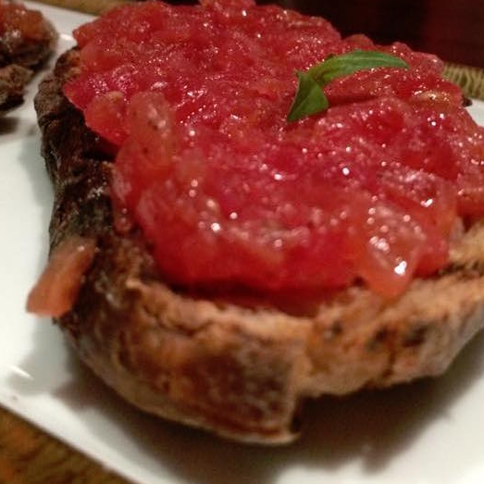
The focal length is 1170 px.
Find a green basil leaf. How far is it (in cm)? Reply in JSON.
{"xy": [330, 72], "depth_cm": 21.7}
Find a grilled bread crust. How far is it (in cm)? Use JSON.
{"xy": [250, 340], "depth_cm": 17.8}
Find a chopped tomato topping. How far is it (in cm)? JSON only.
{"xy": [268, 164], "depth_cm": 19.7}
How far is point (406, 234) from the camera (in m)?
0.187
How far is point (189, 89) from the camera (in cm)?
22.3
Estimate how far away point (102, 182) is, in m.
0.213
